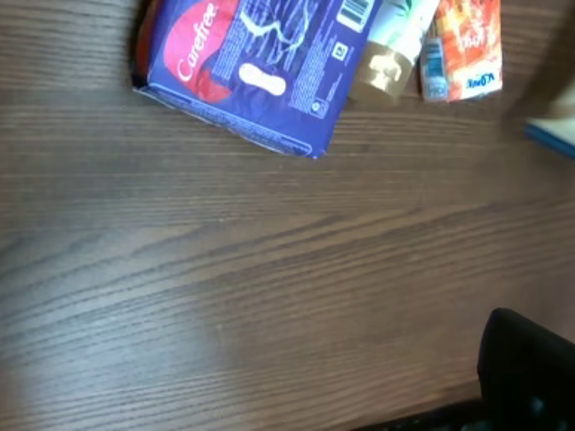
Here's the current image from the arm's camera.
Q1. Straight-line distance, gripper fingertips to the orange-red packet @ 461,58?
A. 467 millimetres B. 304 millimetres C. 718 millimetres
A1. B.

